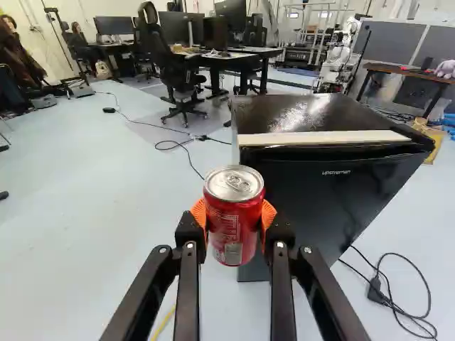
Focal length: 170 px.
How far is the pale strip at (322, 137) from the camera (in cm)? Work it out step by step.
True span ~ 42.4 cm
Edges: (237, 141), (403, 135)
Span in the image = sqrt((403 - 237)**2 + (141 - 135)**2) = 166 px
Distance = focal length * true span / span in the image = 170 * 42.4 / 166 = 43.4 cm
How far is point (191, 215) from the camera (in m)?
0.160
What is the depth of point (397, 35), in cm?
229.9
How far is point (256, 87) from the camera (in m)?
3.320
